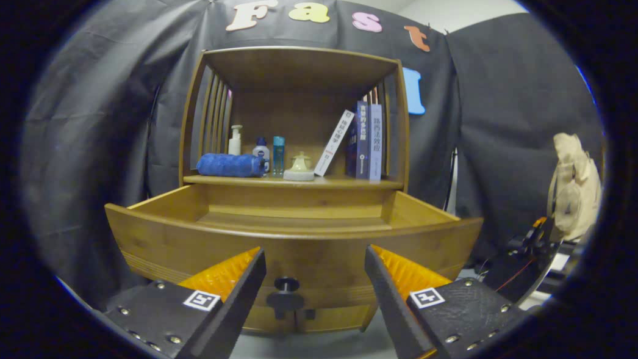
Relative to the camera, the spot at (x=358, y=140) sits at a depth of 23 inches.
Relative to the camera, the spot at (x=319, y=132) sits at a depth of 31 inches.
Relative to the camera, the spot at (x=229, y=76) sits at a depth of 21 inches.
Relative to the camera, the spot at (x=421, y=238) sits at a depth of 7 inches.
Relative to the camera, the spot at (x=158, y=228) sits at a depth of 6 inches.
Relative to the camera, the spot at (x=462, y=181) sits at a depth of 38 inches.
